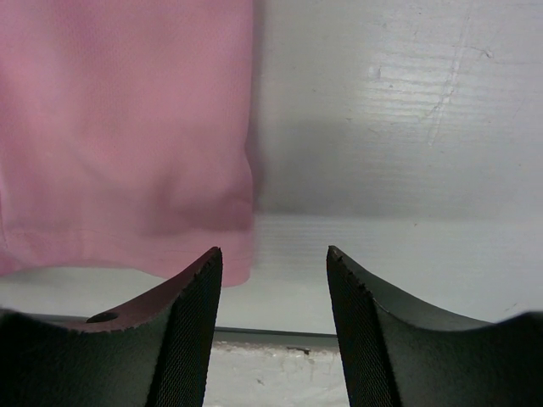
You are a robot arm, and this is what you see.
the spot at (480, 126) camera range	140 mm
distance the spot at (213, 160) to the spot at (109, 170)	53 mm
Distance (the spot at (378, 97), the spot at (480, 126))	46 mm
farther from viewpoint the spot at (219, 37) vs the spot at (109, 170)	the spot at (109, 170)
